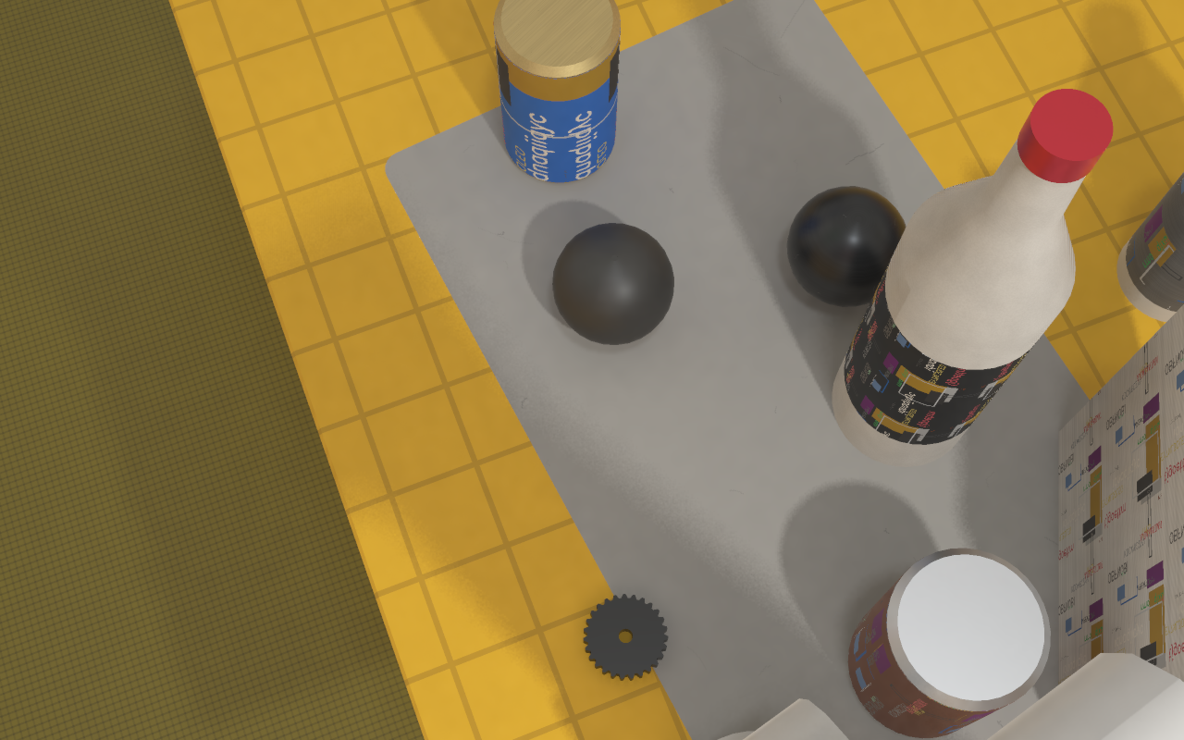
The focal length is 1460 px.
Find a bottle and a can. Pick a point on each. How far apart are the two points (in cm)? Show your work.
Bottle: at (969, 290), depth ≈ 60.9 cm
Can: at (949, 644), depth ≈ 65.3 cm
Gap in the image plane ≈ 15.6 cm
Depth gap = 65.3 - 60.9 = 4.4 cm
Total distance = √(gap in the image plane² + depth gap²) = √(15.6² + 4.4²) = 16.2 cm
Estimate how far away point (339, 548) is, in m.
1.747
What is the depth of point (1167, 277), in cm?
79.0
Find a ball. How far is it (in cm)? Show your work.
Pixel: (844, 244)
Opposite edges: (815, 296), (866, 188)
Span in the image = √((866 - 815)² + (296 - 188)²) = 119 px
Physical span ≈ 6.4 cm
Distance from the camera = focal length · physical span / span in the image = 1460 · 6.4 / 119 = 78.5 cm
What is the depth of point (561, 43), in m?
0.749
